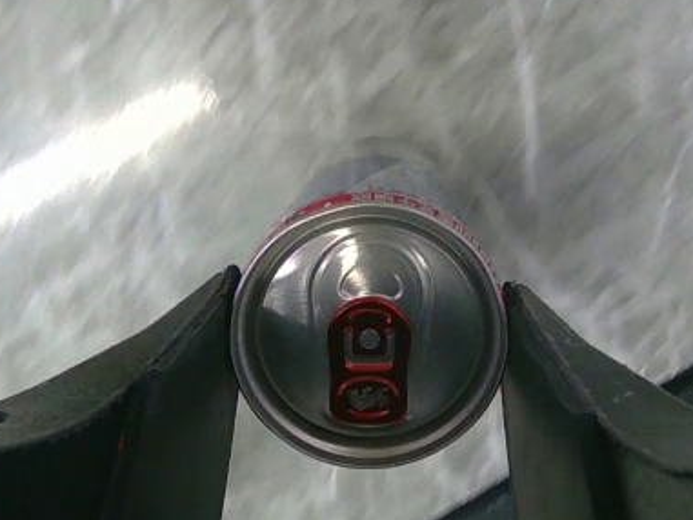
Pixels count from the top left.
The can sits 130 mm from the camera.
Width-wise, the can comes in at 51 mm.
